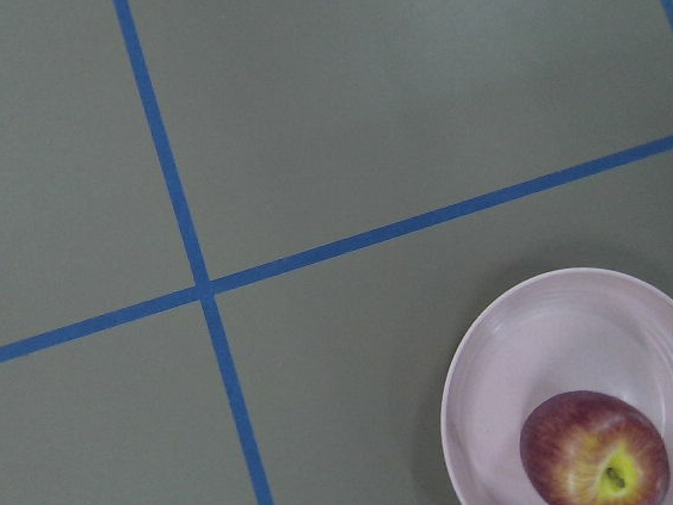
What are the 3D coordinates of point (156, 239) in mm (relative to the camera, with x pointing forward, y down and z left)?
(379, -9, 124)

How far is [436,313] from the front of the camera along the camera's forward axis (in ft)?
1.28

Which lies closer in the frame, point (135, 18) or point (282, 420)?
point (282, 420)

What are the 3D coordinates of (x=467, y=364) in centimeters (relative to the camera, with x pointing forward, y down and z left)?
(37.2, 7.5, -8.7)

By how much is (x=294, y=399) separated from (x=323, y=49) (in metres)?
0.25

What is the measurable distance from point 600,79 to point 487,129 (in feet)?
0.33

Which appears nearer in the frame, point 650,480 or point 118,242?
point 650,480

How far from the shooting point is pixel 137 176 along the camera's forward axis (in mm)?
383

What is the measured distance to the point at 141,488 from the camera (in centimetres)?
35.8

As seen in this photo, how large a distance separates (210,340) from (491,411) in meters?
0.20

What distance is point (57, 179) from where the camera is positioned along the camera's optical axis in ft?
1.24

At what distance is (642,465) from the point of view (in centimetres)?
31.4

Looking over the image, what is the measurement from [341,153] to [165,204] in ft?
0.43

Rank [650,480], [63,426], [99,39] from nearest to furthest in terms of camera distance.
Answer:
[650,480] < [63,426] < [99,39]

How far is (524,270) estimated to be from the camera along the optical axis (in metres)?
0.40

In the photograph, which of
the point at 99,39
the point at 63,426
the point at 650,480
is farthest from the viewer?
the point at 99,39

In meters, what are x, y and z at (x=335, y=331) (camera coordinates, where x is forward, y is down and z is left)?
(0.383, 0.055, 0.000)

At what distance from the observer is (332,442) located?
37.4cm

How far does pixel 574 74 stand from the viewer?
424mm

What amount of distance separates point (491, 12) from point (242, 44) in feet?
0.62

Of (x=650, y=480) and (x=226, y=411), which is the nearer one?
(x=650, y=480)

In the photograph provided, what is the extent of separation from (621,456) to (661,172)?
220mm

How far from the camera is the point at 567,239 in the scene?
0.41 meters
